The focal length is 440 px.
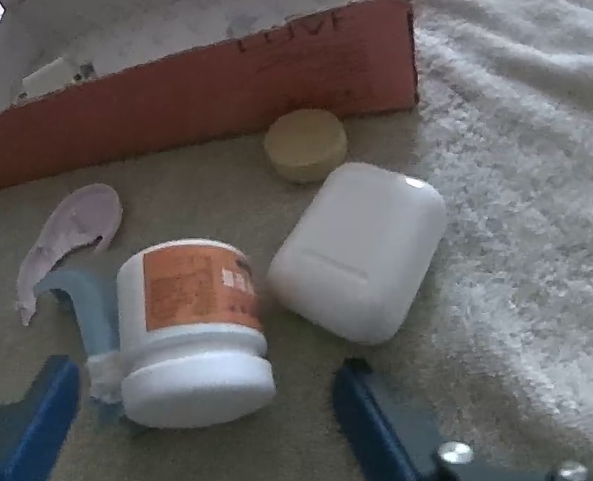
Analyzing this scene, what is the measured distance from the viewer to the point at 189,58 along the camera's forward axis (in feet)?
0.49

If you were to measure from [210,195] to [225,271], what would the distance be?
65 millimetres

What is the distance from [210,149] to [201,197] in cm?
2.6

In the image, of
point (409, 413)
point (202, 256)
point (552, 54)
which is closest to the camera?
point (409, 413)

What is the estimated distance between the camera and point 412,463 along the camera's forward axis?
2.85 inches

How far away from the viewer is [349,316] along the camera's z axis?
11.8 centimetres

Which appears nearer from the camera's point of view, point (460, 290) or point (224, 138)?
point (460, 290)

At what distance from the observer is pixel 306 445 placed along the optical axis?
115 mm

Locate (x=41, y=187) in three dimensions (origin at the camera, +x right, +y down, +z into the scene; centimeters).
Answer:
(-13.3, -2.9, 20.3)

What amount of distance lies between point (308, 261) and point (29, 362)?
11.8 cm

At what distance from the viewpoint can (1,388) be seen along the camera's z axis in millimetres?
142

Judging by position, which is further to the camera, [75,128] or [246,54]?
[75,128]

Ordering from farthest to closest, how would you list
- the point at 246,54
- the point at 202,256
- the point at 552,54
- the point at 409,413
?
1. the point at 552,54
2. the point at 246,54
3. the point at 202,256
4. the point at 409,413

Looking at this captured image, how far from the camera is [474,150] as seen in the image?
0.517 ft

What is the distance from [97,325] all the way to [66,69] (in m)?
0.16

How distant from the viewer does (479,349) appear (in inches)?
4.66

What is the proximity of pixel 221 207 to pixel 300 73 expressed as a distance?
60 mm

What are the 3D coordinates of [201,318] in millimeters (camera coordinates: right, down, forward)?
(-23, 19, 103)

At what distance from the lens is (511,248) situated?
134 millimetres

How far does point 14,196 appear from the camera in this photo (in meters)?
0.21

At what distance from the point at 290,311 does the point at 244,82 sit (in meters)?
0.09

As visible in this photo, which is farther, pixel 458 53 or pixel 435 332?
pixel 458 53

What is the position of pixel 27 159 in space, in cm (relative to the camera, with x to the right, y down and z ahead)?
(-13.6, -4.3, 19.3)
